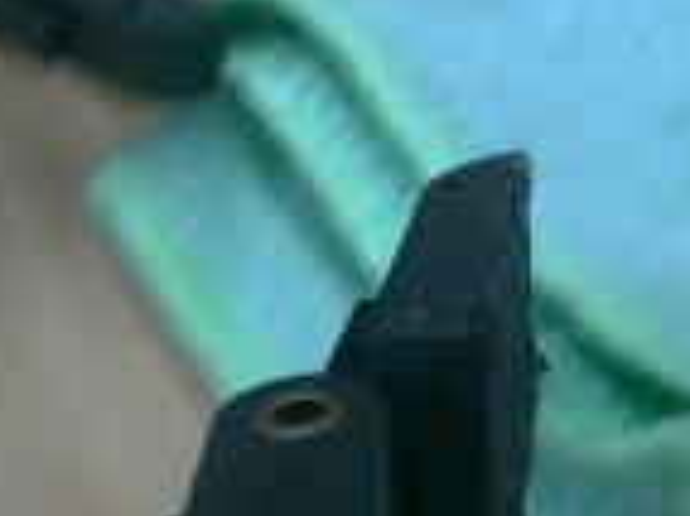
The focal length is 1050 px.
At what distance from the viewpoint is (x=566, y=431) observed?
98 millimetres

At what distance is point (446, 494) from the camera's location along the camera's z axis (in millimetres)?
72

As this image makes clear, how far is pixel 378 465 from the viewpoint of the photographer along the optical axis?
0.06 m

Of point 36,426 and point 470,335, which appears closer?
point 470,335

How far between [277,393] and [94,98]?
14.7 centimetres

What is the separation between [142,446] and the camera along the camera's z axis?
0.524 ft

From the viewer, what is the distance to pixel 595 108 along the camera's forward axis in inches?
4.77

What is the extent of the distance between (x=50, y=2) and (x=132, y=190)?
2.9 centimetres

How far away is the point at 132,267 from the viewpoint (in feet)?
0.59

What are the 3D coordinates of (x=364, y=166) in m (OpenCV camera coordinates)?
(0.003, -0.011, 0.122)

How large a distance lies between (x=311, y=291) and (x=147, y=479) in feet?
0.14

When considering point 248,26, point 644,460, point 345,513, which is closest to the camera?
point 345,513

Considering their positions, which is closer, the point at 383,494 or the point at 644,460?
the point at 383,494

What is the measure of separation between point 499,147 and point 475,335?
5.6 cm

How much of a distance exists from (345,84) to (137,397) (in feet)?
0.20

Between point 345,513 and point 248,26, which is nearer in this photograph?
point 345,513

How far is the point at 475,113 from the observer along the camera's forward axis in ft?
0.41

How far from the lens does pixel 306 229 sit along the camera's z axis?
0.13 meters

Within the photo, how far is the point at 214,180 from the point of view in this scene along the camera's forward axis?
147 millimetres

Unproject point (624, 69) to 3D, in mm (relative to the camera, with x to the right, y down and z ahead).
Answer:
(34, -23, 123)

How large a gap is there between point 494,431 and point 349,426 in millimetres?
10

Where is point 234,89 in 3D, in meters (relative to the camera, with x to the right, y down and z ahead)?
(-0.014, -0.023, 0.147)

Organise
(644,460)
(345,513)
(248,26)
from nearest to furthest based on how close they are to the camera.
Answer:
(345,513), (644,460), (248,26)
